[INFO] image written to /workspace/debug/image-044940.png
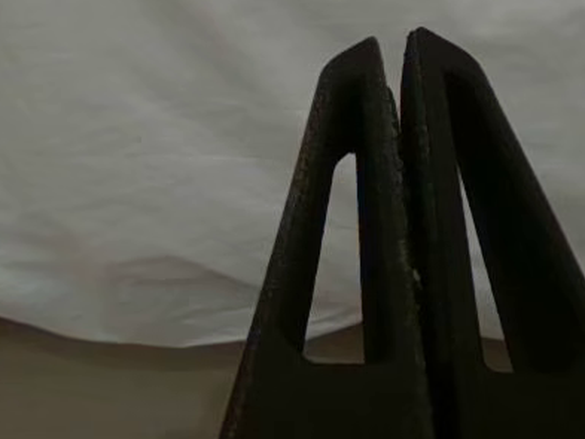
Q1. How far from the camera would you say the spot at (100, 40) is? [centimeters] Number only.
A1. 42.2

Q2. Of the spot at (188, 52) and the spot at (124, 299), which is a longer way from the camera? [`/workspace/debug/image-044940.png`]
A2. spot at (124, 299)

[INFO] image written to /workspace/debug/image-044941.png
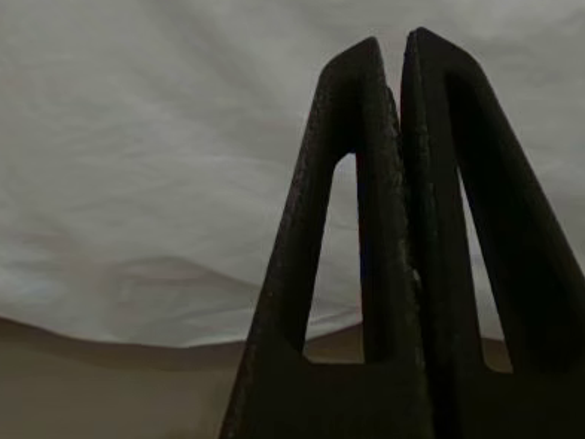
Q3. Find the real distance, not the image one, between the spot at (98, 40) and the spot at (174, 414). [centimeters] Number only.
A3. 44.5

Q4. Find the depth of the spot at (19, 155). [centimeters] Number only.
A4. 47.1

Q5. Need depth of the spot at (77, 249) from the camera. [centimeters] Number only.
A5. 49.8

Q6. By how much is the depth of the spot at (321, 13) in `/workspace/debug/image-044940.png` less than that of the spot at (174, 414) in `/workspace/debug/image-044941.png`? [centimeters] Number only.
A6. 40.0

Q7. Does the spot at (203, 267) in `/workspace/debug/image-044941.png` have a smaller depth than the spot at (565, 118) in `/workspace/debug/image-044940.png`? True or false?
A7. false

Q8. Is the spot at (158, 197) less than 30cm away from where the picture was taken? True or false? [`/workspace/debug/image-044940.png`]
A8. false

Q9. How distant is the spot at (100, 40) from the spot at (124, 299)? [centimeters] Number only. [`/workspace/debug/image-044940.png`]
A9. 15.8

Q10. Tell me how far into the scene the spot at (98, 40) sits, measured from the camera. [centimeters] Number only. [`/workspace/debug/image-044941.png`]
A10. 42.2

